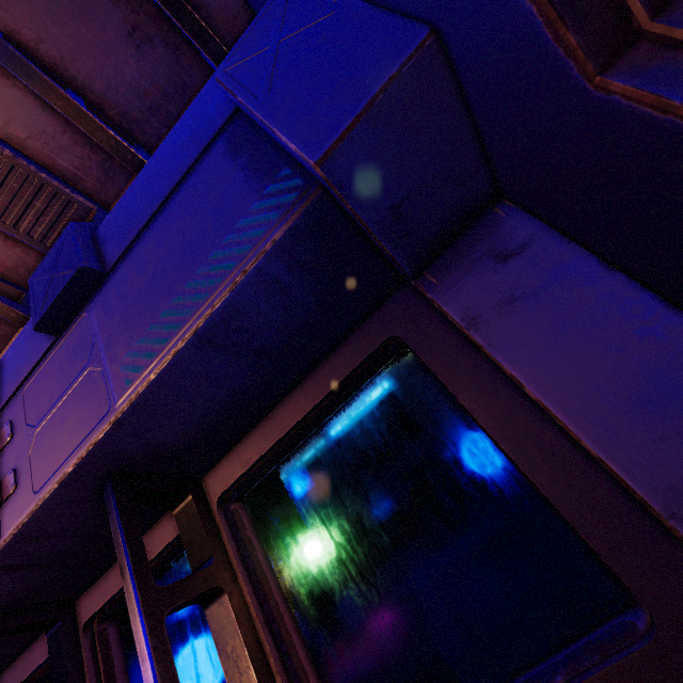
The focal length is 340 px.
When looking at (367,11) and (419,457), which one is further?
(419,457)

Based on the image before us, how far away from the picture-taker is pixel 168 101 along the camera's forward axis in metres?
1.86

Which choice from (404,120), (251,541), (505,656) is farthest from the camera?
(251,541)

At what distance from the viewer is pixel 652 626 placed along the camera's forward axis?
892mm

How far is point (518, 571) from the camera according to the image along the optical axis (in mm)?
1175

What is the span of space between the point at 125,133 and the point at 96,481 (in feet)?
5.85

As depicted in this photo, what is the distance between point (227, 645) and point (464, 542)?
102 centimetres

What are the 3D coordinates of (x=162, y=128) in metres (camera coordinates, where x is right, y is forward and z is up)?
(-1.01, 1.92, 1.20)

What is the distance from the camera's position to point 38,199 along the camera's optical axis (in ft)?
6.04

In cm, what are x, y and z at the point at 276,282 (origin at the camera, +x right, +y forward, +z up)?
(-23, 121, 21)

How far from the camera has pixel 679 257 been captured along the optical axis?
768 millimetres

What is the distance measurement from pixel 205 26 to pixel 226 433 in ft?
6.21

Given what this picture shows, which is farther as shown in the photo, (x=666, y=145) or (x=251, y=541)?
(x=251, y=541)

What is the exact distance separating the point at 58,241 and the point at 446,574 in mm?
2268

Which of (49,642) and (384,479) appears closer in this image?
(384,479)

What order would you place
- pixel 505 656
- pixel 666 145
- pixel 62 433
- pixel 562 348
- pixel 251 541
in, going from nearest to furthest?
pixel 666 145 < pixel 562 348 < pixel 505 656 < pixel 62 433 < pixel 251 541

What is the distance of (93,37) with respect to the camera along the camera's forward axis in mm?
1636

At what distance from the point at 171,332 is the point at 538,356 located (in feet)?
4.07

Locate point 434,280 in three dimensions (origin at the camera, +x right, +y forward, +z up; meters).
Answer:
(0.34, 1.25, 0.23)

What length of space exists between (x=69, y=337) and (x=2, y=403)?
0.58m

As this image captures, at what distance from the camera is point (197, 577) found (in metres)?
1.39

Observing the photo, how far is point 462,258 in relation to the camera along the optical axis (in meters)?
1.22

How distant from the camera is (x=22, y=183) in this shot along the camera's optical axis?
70.1 inches
